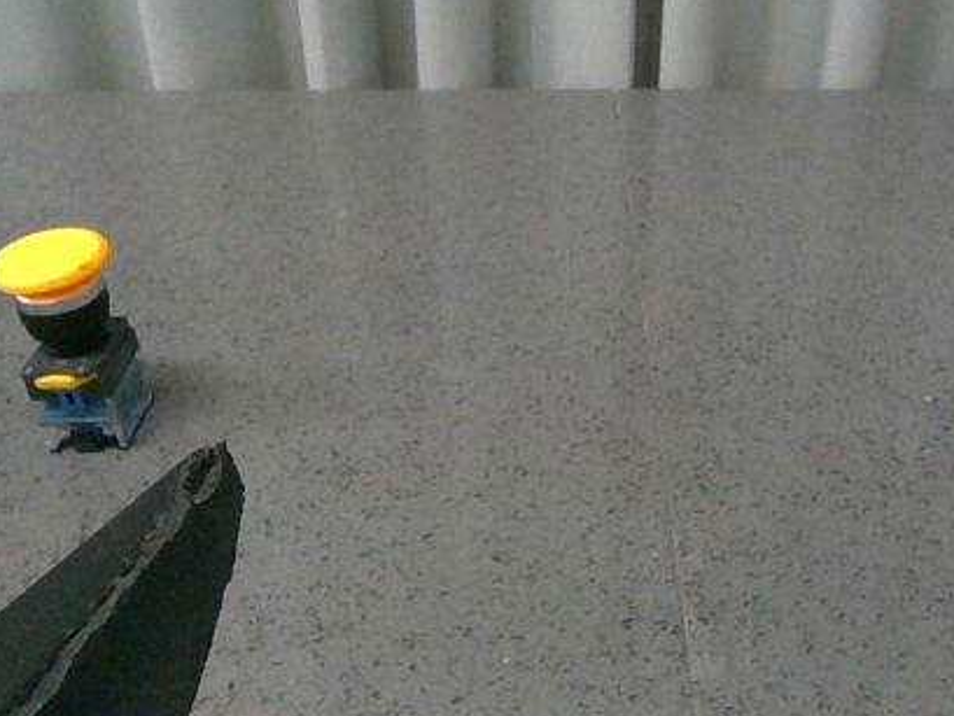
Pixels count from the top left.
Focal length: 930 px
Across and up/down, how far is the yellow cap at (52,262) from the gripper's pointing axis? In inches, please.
left 6.5 in, then down 3.5 in
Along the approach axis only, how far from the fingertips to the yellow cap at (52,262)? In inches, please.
7.7 in
